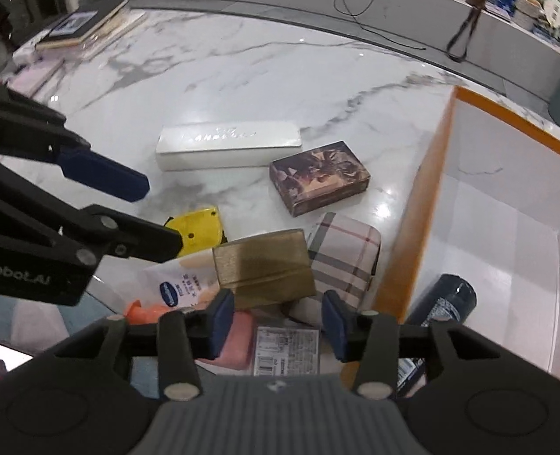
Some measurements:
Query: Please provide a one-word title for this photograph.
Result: Clutter
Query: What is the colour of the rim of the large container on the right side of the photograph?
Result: The rim of the container is orange-brown.
Query: What's the distance between the point seen at (284, 349) and the spot at (260, 34)?
Result: 55 cm
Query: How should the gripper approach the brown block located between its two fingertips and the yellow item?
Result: It should close gently around the block's sides while avoiding the neighbouring objects.
Query: Looking at this photo, what's the depth of the long white box seen at (227, 142)?
Result: 33 cm
Query: Is it the brown picture box seen at (319, 178) or the point seen at (446, 297) that's closer to the camera?
Result: the point seen at (446, 297)
